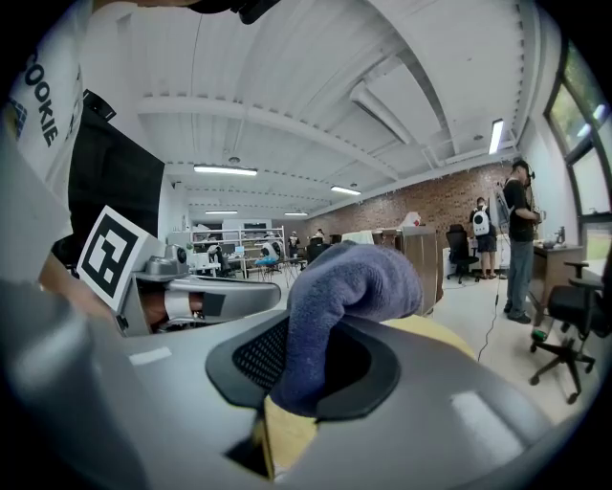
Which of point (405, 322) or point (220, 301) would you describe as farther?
point (405, 322)

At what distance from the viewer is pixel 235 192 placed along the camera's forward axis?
4.10 metres

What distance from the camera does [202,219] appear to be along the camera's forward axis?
4562 millimetres

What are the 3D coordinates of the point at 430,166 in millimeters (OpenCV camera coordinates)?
(2904, -1741, 2570)

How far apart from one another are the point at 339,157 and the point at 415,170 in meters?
2.36

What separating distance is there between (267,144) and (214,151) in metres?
1.02

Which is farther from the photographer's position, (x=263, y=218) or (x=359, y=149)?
(x=263, y=218)

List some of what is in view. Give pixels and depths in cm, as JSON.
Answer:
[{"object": "cloth", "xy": [338, 304], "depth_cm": 7.2}]

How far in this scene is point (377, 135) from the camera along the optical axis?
7.042ft

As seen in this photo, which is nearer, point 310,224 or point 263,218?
point 263,218

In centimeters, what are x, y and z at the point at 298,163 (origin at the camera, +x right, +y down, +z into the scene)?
(-20.9, -172.8, 302.9)

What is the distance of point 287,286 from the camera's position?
3.37 metres

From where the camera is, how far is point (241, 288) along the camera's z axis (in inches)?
4.52

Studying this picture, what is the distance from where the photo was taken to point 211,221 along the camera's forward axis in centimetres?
477.4

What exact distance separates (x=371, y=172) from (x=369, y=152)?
37.51 inches

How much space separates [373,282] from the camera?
84 millimetres

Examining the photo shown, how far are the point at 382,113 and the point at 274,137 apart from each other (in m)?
1.72

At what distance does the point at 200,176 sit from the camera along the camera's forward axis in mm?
2909
